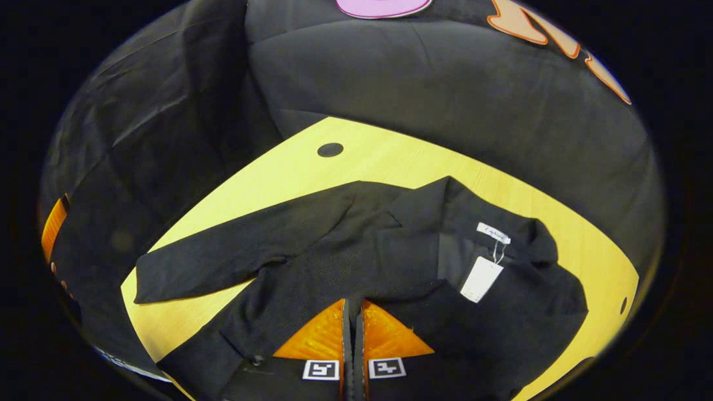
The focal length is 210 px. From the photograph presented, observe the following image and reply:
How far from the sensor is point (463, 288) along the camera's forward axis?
201 millimetres

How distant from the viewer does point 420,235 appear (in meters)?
0.259

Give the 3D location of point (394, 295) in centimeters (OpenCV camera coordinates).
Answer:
(4.1, 11.1, 20.1)

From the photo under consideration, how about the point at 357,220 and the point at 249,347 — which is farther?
the point at 357,220

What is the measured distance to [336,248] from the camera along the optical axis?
25.5cm

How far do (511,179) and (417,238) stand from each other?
0.879ft

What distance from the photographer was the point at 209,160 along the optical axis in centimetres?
68.8

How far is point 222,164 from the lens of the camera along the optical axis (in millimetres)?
743

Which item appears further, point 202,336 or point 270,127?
point 270,127

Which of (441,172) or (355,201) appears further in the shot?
(441,172)

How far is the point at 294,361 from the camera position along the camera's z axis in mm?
58

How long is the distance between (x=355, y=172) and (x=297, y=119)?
1.666 ft

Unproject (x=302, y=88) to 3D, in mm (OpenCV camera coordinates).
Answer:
(-168, -428, 604)

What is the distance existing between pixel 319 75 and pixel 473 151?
479 millimetres

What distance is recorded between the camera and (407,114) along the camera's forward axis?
1.553 ft

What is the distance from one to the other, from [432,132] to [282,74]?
549 mm

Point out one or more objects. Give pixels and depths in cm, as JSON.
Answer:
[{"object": "white sewn-in label", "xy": [492, 233], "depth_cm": 24.6}, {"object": "black garment", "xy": [351, 254], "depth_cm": 25.0}]

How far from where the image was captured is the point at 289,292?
8.65 inches
